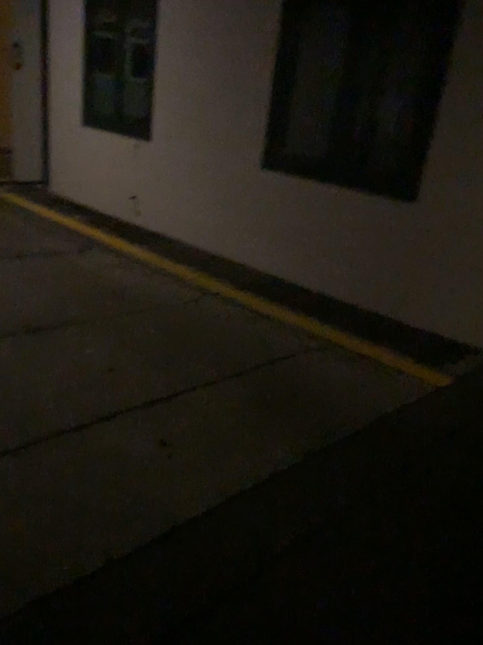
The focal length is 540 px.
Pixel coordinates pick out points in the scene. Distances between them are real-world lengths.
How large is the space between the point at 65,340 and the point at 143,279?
141 centimetres

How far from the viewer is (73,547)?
1696 millimetres

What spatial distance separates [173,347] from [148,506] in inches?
58.3

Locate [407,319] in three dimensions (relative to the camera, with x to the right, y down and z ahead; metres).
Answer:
(1.24, 0.03, 4.02)

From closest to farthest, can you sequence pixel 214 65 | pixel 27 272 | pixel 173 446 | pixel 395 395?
pixel 173 446 < pixel 395 395 < pixel 27 272 < pixel 214 65

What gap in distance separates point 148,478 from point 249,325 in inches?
74.0

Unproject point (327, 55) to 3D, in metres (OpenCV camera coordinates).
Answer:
(0.67, -2.00, 4.16)

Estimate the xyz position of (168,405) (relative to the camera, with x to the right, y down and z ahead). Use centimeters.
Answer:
(-35, 44, 261)

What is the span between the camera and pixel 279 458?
2.28 m

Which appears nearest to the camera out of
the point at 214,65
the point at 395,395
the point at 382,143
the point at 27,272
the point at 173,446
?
the point at 173,446

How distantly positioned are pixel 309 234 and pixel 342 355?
4.69 feet

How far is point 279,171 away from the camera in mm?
4672

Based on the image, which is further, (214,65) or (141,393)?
(214,65)

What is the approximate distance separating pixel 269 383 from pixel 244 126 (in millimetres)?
2725

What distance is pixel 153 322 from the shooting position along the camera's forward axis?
12.1 ft

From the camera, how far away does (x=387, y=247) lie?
404 centimetres

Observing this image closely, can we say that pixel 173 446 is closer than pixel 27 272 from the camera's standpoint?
Yes

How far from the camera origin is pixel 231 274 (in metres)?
4.87

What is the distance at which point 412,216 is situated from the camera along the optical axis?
3.84m

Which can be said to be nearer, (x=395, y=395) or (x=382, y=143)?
(x=395, y=395)

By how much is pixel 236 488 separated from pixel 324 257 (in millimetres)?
2742

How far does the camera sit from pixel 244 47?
4.66m

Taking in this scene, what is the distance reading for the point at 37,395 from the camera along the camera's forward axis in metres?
2.60
